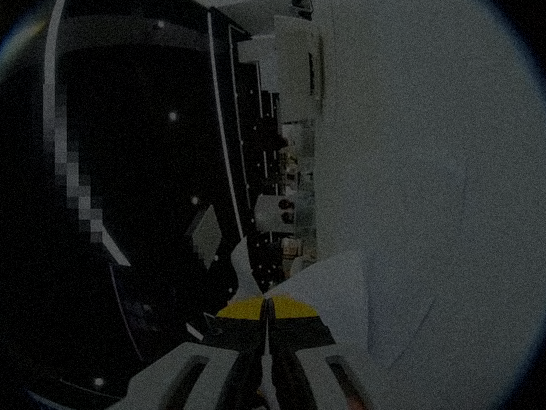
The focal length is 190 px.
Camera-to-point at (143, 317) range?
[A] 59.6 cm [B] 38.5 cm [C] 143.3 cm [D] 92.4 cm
A
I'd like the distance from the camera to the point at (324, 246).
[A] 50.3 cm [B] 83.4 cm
A
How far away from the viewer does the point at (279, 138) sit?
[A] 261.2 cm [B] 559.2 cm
A
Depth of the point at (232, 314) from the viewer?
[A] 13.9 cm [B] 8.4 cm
B
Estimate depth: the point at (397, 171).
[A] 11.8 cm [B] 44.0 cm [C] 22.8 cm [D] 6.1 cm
A
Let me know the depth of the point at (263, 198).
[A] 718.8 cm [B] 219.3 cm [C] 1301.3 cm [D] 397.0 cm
A
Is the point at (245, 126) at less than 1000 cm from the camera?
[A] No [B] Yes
B
